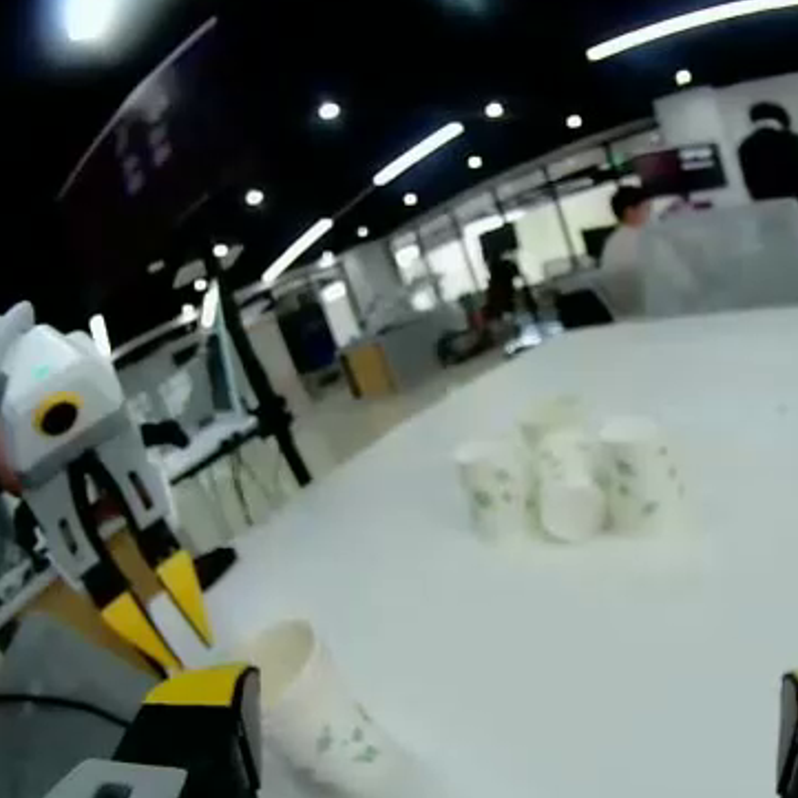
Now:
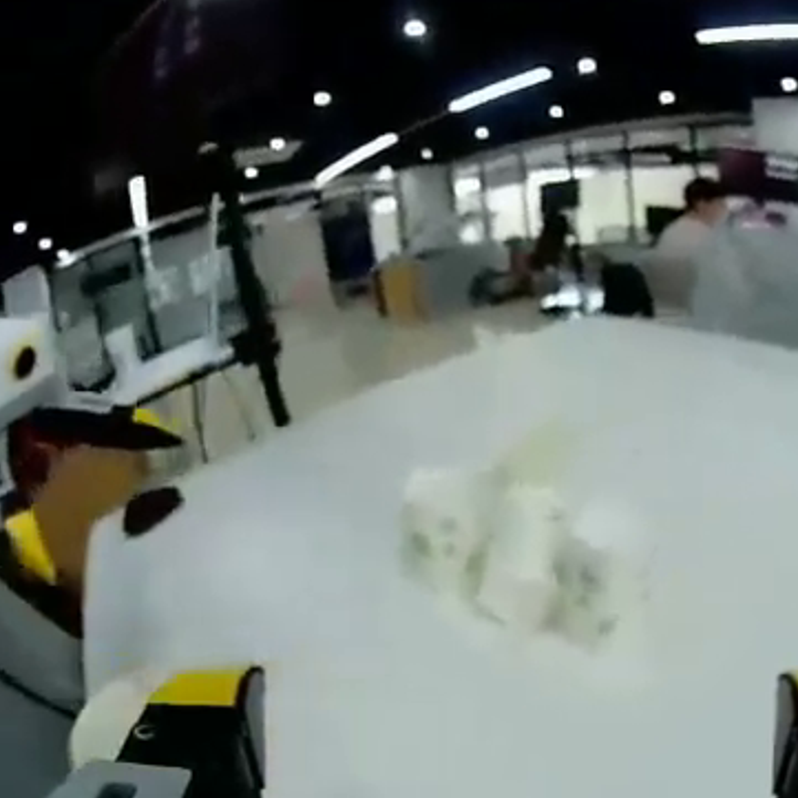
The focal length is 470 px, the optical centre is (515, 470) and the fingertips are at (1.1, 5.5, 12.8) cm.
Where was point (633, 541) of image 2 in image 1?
[651, 431]
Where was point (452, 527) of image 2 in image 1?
[505, 477]
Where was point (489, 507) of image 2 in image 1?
[531, 460]
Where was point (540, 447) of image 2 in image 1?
[557, 408]
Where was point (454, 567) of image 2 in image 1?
[514, 509]
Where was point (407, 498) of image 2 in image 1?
[463, 461]
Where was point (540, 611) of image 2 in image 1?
[593, 517]
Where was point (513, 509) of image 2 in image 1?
[550, 457]
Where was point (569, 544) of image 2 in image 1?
[601, 455]
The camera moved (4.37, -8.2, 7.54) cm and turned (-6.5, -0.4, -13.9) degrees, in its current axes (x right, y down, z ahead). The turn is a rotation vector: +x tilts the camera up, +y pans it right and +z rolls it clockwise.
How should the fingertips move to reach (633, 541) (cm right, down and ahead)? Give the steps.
Match in image 1: (651, 431)
Lens distortion: small
Without the rotation = (651, 431) rotated by (6.5, 0.4, 13.9) degrees = (668, 412)
Parallax in y = 412 − 541 = -129 px
Pixels from centre = 412 − 470 = -58 px
Depth = (focal length × move down − pixels from centre × move ahead) / parallax = (470 × (-8.2) − (-58) × 7.54) / (-129) = (-3854 − (-437.32)) / (-129) = -3416.68 / (-129) = 26.5 cm
Right of the camera ≈ 6.9 cm
Down from the camera ≈ 4.1 cm
Offset = (right, down, depth) − fingertips = (6.9, 4.1, 26.5) − (1.1, 5.5, 12.8) = (5.8, -1.4, 13.7) cm
Would the fingertips close on that exact spot? no
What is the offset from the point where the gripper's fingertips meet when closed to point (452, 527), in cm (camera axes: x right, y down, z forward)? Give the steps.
Match in image 1: (505, 477)
Lens distortion: small
Without the rotation = (505, 477) rotated by (6.5, 0.4, 13.9) degrees = (513, 422)
Parallax in y = 422 − 527 = -105 px
Pixels from centre = 422 − 470 = -48 px
Depth = (focal length × move down − pixels from centre × move ahead) / parallax = (470 × (-8.2) − (-48) × 7.54) / (-105) = (-3854 − (-361.92)) / (-105) = -3492.08 / (-105) = 33.3 cm
Right of the camera = (x − centre x) × depth / focal length = (452 − 515) × 33.3 / 470 = -4.5 cm
Down from the camera = (y − centre y) × depth / focal length = (527 − 470) × 33.3 / 470 = 4.0 cm
Offset = (right, down, depth) − fingertips = (-4.5, 4.0, 33.3) − (1.1, 5.5, 12.8) = (-5.6, -1.5, 20.5) cm
Would the fingertips close on that exact spot? no
